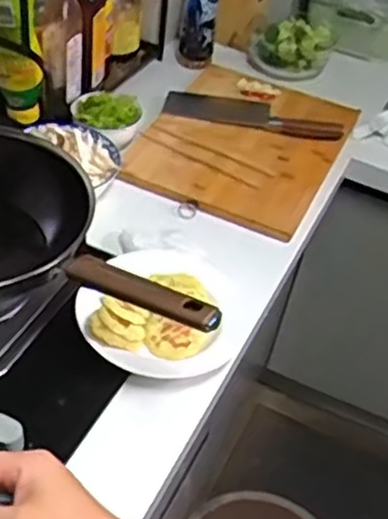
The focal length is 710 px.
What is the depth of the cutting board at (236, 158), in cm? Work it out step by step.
Edges: (157, 115), (325, 177)
True size ≈ 30.0 cm
Apparent size = √((325 − 157)² + (177 − 115)²) = 179 px
Distance from the camera = focal length × true size / apparent size = 710 × 30.0 / 179 = 119.0 cm
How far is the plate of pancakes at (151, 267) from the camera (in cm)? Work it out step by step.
Edges: (75, 308), (232, 308)
True size ≈ 19.9 cm
Apparent size = 232 − 75 = 157 px
Distance from the camera = focal length × true size / apparent size = 710 × 19.9 / 157 = 90.0 cm
